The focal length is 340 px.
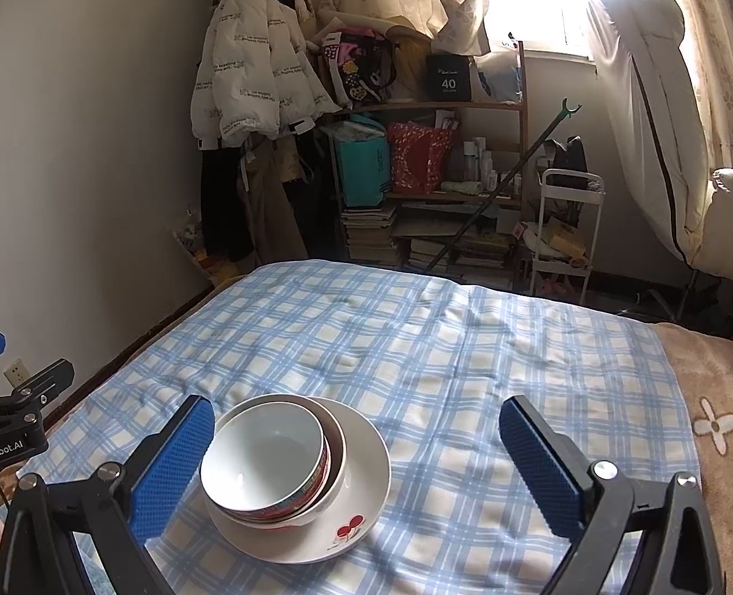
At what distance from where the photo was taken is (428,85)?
0.956m

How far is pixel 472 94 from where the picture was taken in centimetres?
94.7

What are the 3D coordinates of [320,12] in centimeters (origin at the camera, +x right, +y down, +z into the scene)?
(-18.5, -120.7, 105.3)

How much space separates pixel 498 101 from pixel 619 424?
98.6cm

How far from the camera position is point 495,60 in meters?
0.818

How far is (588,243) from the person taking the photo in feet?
3.387

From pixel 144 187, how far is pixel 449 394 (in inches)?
50.94

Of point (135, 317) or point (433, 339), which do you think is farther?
point (135, 317)

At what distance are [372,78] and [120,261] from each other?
3.739 ft

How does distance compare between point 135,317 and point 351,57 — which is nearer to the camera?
point 351,57

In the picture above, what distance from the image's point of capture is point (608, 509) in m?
0.046

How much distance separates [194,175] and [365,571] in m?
1.471

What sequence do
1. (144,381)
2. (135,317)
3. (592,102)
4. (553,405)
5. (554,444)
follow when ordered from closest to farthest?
(554,444) → (553,405) → (144,381) → (592,102) → (135,317)

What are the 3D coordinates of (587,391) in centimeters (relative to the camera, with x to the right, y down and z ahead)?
(28.2, 11.8, 35.4)

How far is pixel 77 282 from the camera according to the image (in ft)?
2.921

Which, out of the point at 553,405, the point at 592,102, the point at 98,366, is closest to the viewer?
the point at 553,405

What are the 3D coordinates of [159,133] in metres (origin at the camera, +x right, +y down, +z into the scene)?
(-0.818, -0.658, 1.053)

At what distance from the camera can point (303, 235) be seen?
1.355 m

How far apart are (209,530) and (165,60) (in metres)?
1.551

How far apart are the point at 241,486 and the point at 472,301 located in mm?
448

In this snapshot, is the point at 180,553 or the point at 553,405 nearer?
the point at 180,553

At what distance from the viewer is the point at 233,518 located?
20.9cm

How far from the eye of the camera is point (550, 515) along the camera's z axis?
0.063 metres
